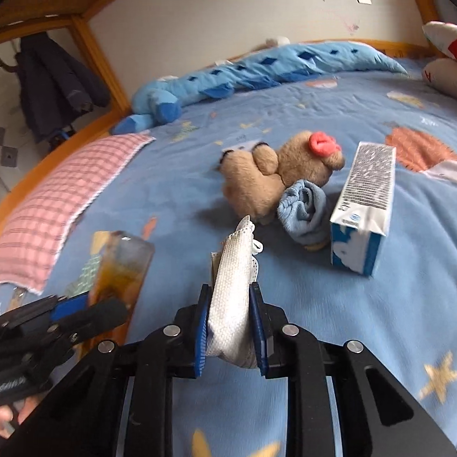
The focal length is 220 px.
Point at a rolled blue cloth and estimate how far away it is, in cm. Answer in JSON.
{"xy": [304, 210], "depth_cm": 16.1}
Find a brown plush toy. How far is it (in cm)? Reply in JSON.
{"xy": [277, 175], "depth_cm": 18.7}
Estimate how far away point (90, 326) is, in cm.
9.6
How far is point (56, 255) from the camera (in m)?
0.328
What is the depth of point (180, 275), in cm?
21.6
